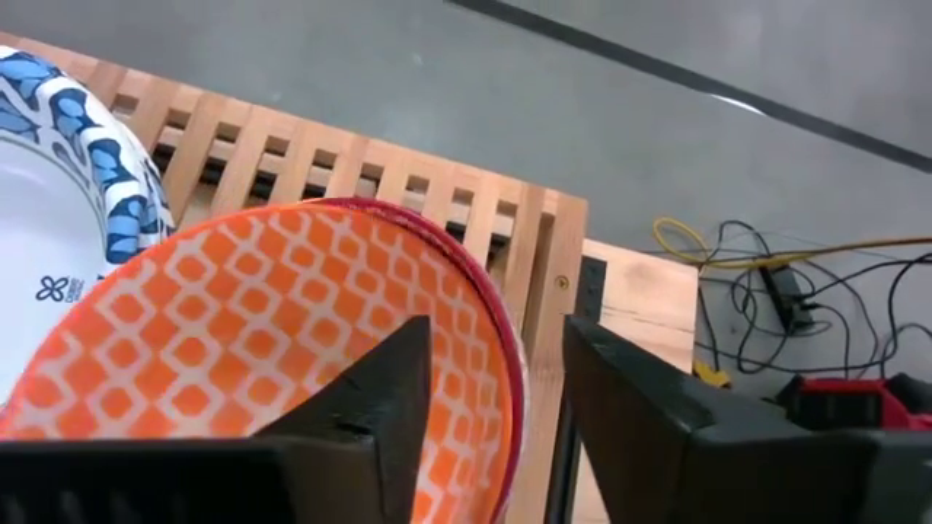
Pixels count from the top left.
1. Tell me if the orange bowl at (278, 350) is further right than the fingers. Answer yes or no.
no
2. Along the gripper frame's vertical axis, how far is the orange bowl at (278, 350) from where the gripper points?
0.9 in down
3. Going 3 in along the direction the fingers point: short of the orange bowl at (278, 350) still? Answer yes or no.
no
